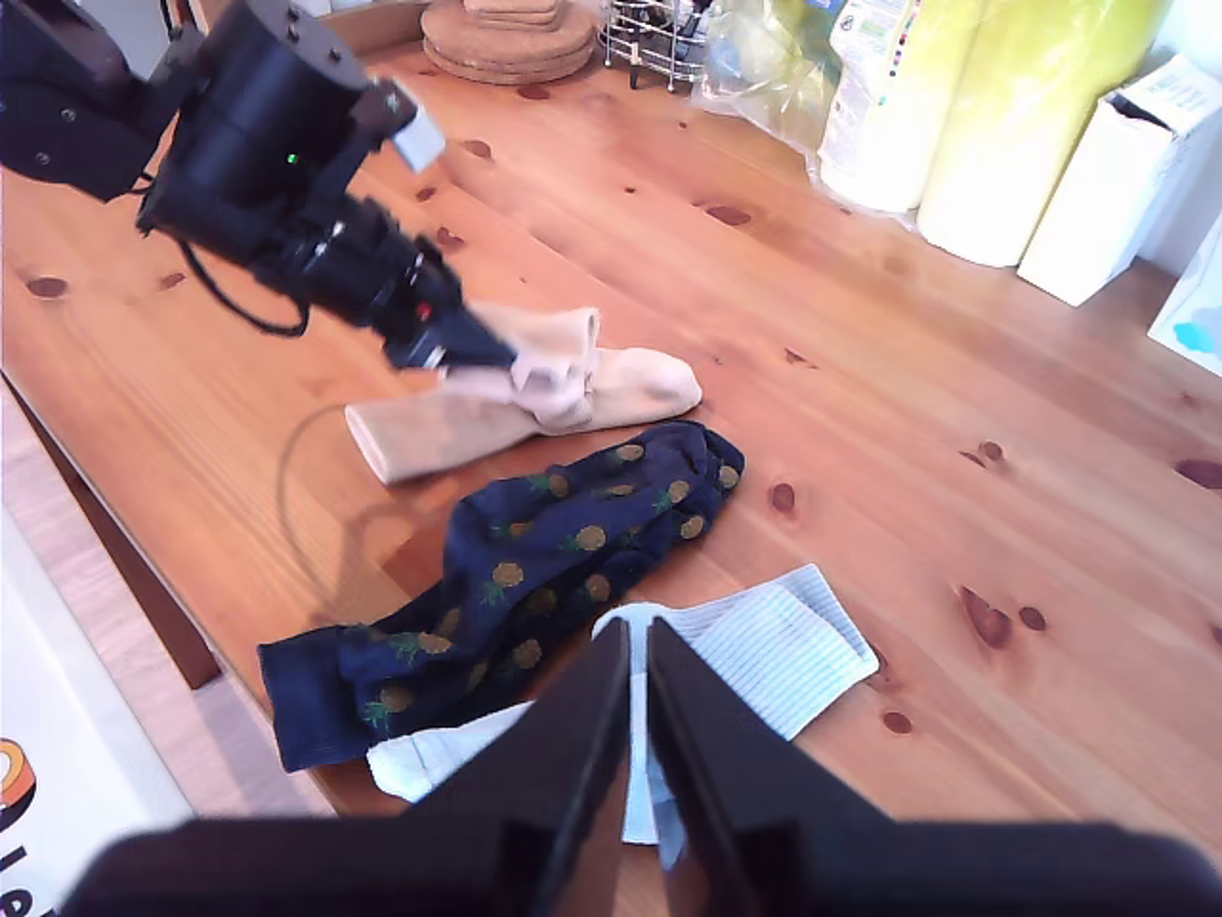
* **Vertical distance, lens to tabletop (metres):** 0.390
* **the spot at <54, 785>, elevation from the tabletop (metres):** 0.018
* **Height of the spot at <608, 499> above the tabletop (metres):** 0.040
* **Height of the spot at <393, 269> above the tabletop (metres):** 0.139
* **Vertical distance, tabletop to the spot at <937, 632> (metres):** 0.000
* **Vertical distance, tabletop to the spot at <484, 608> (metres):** 0.044
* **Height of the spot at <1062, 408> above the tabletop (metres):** 0.000
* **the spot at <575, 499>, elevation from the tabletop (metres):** 0.038
